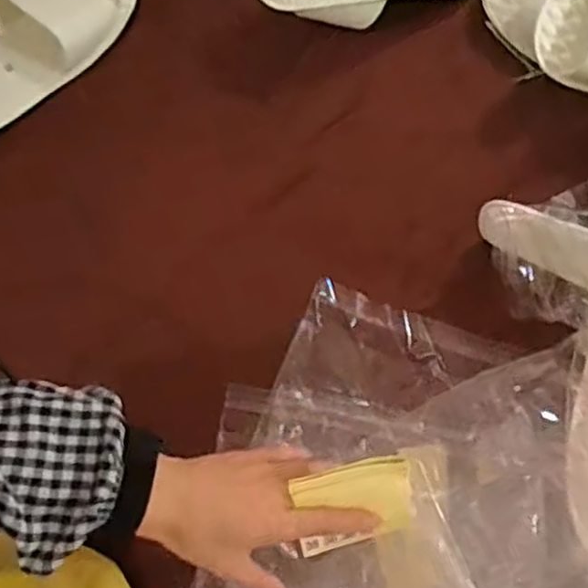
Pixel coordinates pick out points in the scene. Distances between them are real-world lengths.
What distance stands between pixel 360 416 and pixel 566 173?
0.302 metres

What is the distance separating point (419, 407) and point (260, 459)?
145 millimetres

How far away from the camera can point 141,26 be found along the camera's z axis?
2.228 ft

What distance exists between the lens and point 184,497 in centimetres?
45.9

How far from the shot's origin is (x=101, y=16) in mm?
671

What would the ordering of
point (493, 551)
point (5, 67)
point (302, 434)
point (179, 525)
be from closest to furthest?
point (179, 525), point (493, 551), point (302, 434), point (5, 67)

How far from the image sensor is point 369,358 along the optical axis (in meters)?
0.608

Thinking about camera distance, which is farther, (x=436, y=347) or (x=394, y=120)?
(x=394, y=120)

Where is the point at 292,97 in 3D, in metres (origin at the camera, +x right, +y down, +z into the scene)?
(-0.001, -0.191, 0.681)

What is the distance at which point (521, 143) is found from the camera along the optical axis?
67.9 cm

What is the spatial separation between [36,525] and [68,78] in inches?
17.13

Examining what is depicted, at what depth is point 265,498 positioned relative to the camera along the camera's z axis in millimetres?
482

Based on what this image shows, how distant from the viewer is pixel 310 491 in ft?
1.602

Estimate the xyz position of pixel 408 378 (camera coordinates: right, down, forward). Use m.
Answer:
(0.096, 0.071, 0.594)

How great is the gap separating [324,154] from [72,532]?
411 mm

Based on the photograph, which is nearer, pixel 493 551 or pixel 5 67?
pixel 493 551

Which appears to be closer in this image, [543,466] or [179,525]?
[179,525]

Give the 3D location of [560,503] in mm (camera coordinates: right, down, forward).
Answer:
(192, 151, 514)

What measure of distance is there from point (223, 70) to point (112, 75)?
0.106 metres

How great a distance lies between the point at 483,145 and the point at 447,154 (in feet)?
0.117

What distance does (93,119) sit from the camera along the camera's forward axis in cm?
64.5

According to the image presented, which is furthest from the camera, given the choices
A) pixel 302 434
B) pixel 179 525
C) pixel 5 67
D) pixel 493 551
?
pixel 5 67

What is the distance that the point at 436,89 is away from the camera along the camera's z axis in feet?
2.262
